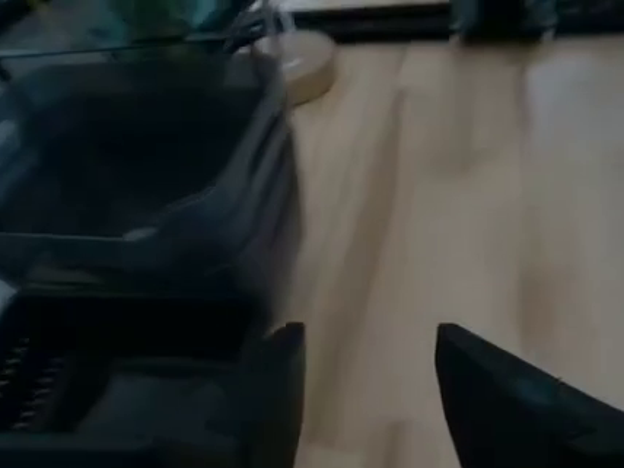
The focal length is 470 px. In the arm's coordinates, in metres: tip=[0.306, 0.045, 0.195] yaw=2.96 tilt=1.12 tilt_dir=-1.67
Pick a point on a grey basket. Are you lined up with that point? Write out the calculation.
Grey basket: pixel (130, 175)
Spot straight below the gripper: below the picture
Offset right in the picture ≈ -0.214 m
Offset up in the picture ≈ 0.283 m
Picture right, in the arm's axes = (cos(yaw), sin(yaw)) = (cos(2.96), sin(2.96)) = (-0.984, 0.181)
Picture up, in the arm's axes = (-sin(yaw), cos(yaw)) = (-0.181, -0.984)
Move = offset right × picture right + offset up × picture up = -0.214 × (-0.984, 0.181) + 0.283 × (-0.181, -0.984) = (0.159, -0.317) m
Target = tip + move = (0.306, 0.045) + (0.159, -0.317) = (0.465, -0.272) m
Distance to move = √(0.159² + (-0.317)²) = 0.355 m
Lined up (within 0.02 m)? 0.355 ≥ 0.02, so no
